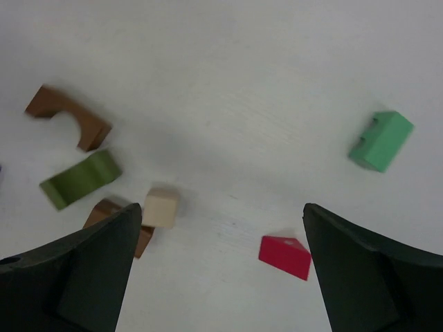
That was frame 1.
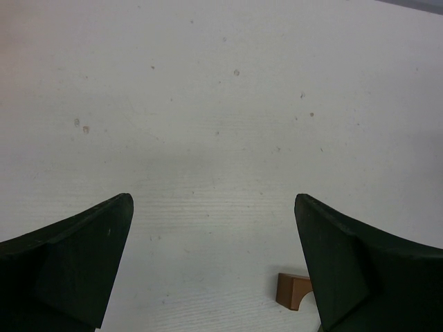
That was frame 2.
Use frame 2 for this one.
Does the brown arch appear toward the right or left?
right

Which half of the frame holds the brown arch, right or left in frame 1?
left

